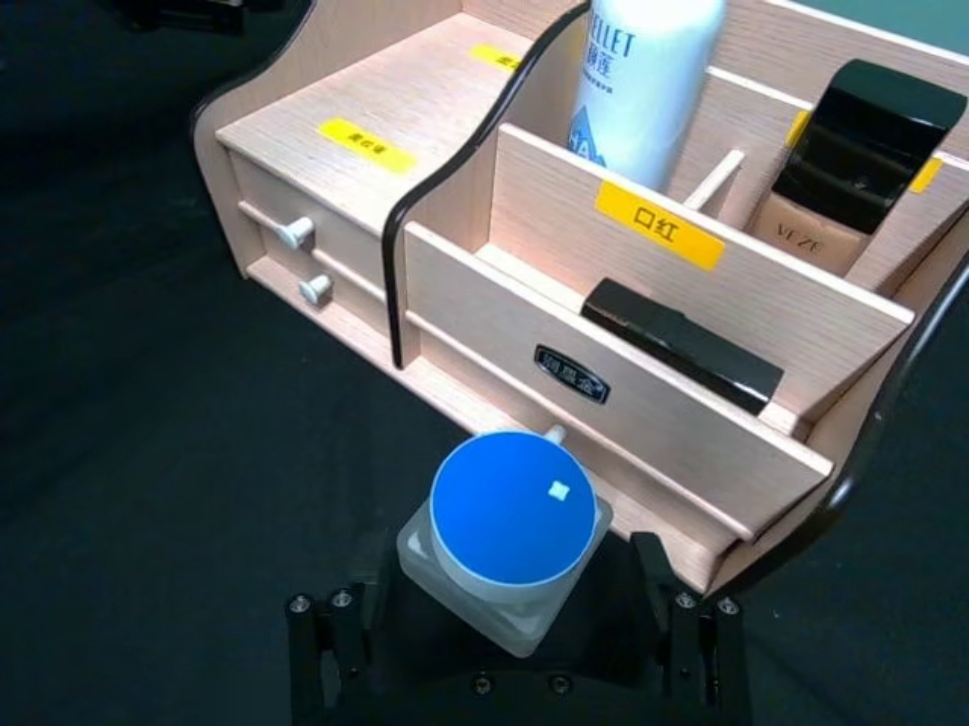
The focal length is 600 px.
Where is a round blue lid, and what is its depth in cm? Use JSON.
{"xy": [512, 499], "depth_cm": 19.2}
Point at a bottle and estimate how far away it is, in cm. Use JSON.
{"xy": [647, 46], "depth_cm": 18.9}
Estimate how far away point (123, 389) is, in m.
0.272
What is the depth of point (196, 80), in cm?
43.8
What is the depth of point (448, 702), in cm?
10.0
